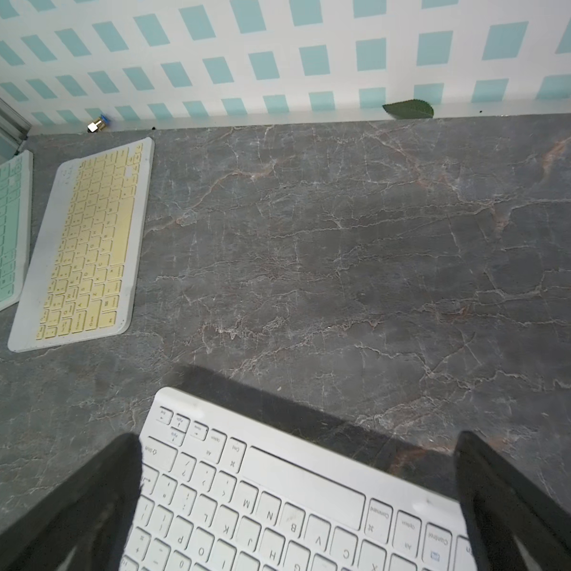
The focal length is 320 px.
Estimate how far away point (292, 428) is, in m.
0.25
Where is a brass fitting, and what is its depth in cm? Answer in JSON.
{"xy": [93, 126], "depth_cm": 48.3}
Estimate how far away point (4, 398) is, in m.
0.33
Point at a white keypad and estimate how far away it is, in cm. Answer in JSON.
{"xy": [268, 503], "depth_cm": 20.7}
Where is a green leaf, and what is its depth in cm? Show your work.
Pixel: (407, 109)
Edges: (384, 110), (433, 108)
Size in pixels = sqrt((433 - 384)**2 + (110 - 108)**2) = 49 px
True size ~ 5.4 cm
Depth = focal length * true size / size in pixels = 320 * 5.4 / 49 = 35.3 cm
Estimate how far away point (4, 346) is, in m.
0.35
